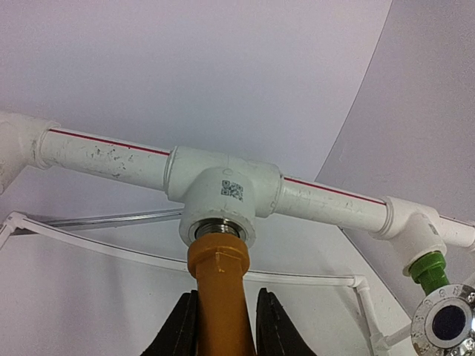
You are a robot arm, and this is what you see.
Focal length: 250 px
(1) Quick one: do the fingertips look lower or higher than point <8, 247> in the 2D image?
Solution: lower
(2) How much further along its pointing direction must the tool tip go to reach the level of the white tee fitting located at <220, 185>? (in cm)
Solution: 4.8
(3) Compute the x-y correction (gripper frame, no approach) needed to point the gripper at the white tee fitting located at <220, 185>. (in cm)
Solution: 0.6 to the left and 2.8 up
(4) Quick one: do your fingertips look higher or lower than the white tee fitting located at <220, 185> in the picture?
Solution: lower
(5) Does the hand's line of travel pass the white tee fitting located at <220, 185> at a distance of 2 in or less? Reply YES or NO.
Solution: YES
